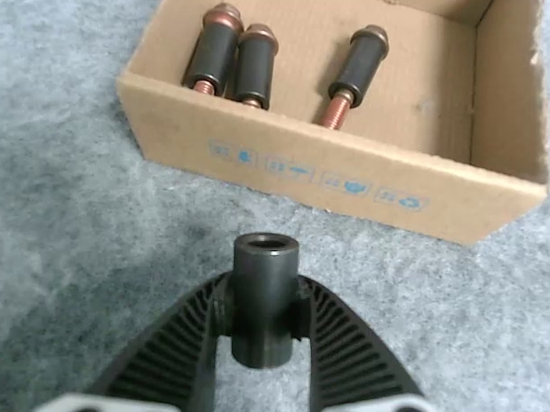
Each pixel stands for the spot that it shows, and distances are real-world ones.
From point (355, 19) to point (150, 146) it is 143mm.
The distance of point (412, 141) from point (326, 209) is about 61mm.
Comparing point (412, 141) with point (269, 166), the object at greater depth is point (412, 141).
